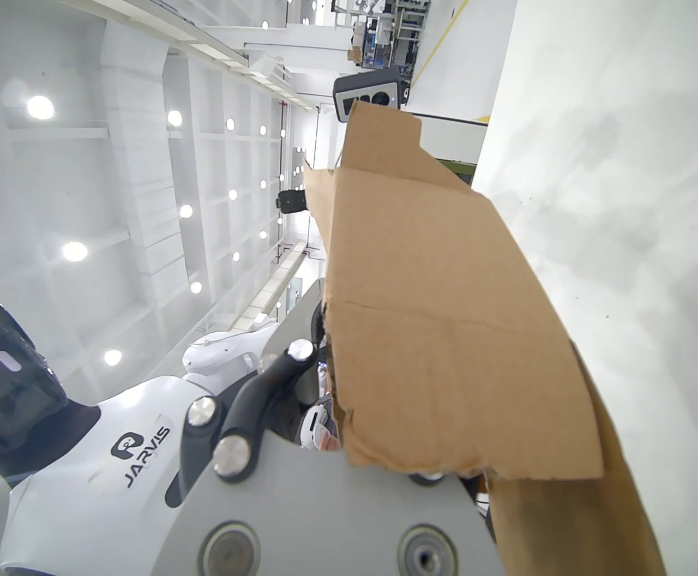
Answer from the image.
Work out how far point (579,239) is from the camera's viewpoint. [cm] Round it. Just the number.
25
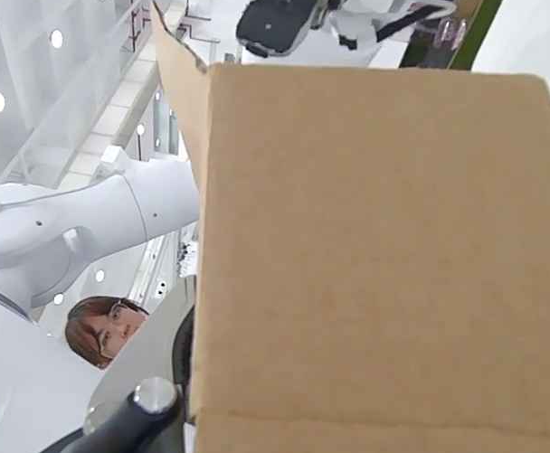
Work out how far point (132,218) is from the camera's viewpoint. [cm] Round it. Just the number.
48
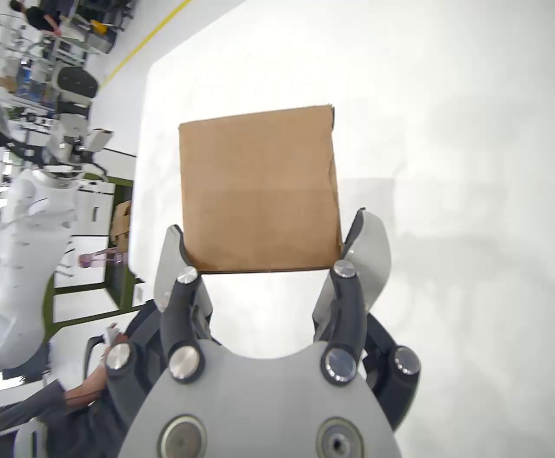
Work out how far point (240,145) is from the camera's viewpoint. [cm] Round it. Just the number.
10
